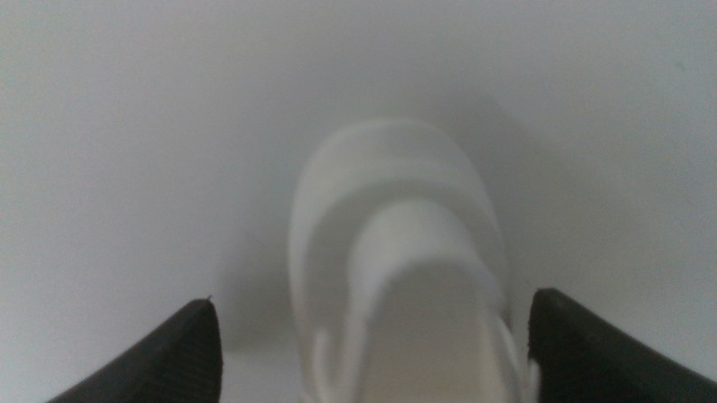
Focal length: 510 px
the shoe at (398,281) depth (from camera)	11.9 cm
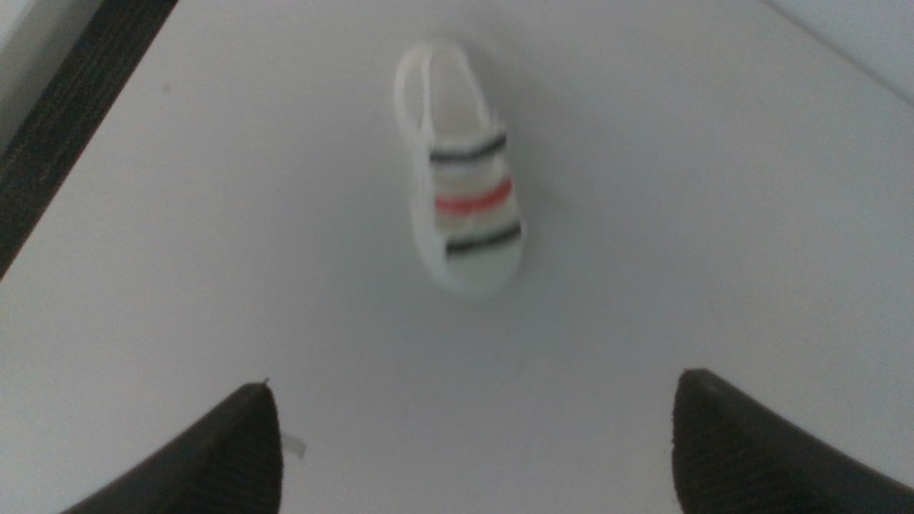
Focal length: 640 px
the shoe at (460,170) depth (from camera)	33.7 cm
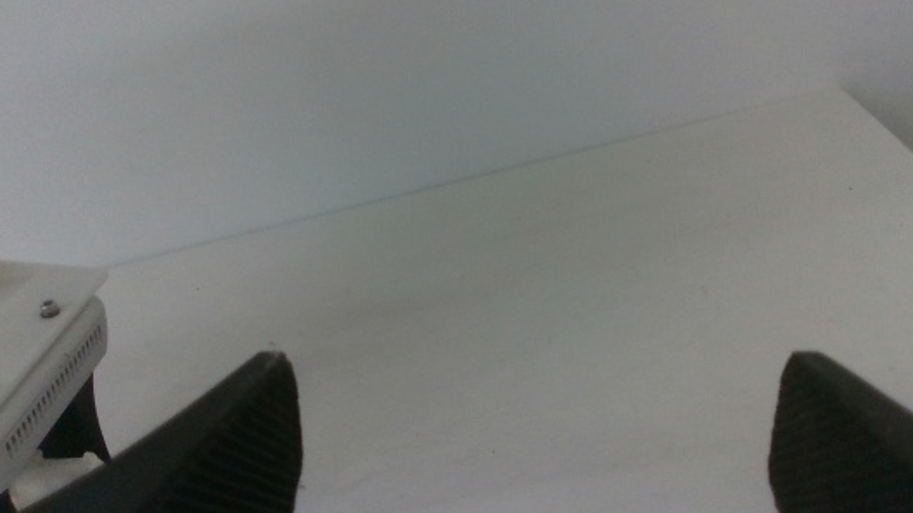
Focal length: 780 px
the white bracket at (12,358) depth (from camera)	27.7 cm
